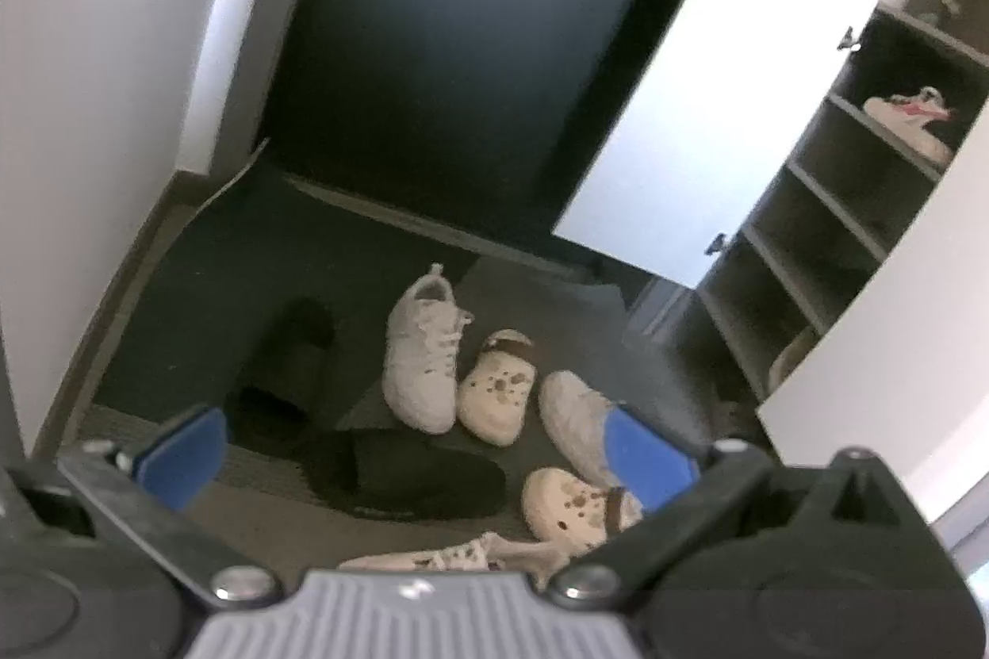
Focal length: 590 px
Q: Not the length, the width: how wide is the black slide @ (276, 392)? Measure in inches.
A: approx. 4.1 in
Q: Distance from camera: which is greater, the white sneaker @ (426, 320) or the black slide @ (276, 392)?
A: the white sneaker
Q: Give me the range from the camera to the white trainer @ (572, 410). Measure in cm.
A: approx. 91.4 cm
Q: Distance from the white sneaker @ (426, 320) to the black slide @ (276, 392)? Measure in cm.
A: approx. 26.5 cm
